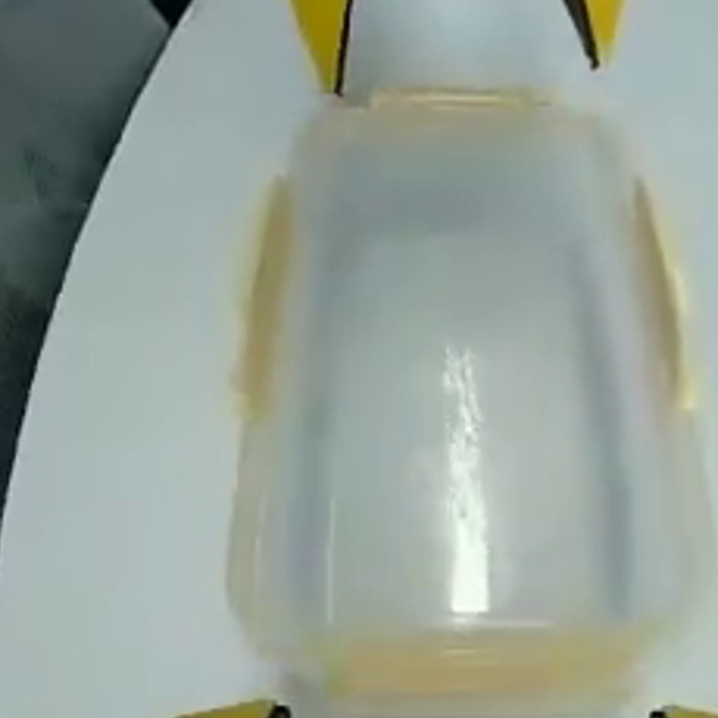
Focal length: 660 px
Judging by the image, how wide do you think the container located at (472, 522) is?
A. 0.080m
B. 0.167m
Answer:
B
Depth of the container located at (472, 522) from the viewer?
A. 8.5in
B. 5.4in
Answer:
A
